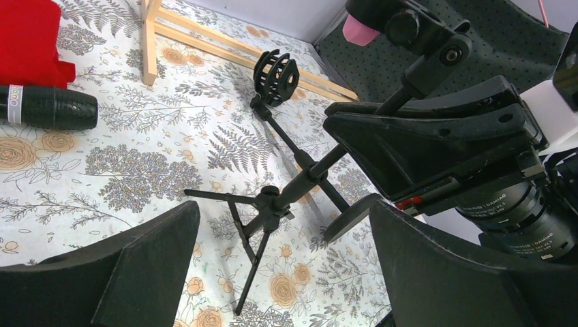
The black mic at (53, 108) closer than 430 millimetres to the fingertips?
Yep
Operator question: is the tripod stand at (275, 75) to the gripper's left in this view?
Yep
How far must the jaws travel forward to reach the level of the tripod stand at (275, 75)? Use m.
~0.374 metres
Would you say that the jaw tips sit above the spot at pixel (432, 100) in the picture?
Nope
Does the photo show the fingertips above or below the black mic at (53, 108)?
Below
